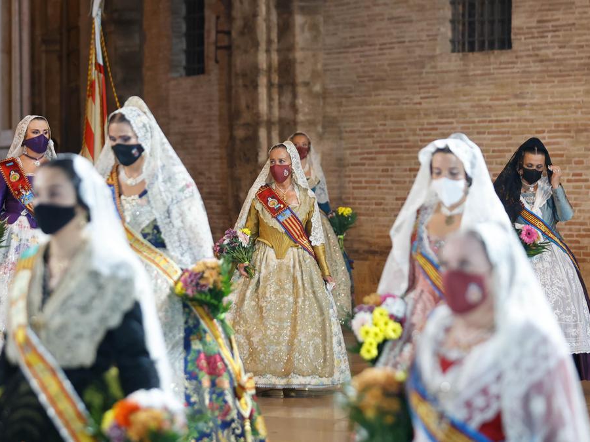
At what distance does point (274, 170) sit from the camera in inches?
365

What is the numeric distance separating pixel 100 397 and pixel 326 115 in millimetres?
11184

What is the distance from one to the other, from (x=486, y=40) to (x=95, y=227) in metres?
10.3

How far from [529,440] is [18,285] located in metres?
1.80

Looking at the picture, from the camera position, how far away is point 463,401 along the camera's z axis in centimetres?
369

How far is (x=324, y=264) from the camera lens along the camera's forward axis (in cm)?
932

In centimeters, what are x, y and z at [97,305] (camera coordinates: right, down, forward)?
(-65, 28, 399)

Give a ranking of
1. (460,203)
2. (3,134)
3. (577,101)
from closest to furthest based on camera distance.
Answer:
1. (460,203)
2. (577,101)
3. (3,134)

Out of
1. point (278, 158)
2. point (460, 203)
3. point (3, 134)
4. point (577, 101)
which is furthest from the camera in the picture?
point (3, 134)

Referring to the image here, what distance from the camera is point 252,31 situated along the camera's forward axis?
49.1 ft

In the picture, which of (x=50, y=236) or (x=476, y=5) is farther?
(x=476, y=5)

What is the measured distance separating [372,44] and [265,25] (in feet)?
4.56

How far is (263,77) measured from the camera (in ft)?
48.8

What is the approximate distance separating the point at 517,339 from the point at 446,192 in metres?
1.85

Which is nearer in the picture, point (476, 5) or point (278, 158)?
point (278, 158)

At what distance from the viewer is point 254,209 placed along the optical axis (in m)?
9.38

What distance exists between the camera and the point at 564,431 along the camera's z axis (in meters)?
3.57

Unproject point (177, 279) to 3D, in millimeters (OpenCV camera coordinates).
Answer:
(-570, 284, 5906)

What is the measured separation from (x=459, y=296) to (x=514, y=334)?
20 cm

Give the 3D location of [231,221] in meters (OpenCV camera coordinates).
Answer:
(-0.81, 0.00, 15.55)

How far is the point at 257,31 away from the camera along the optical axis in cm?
1488

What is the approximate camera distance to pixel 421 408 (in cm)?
383
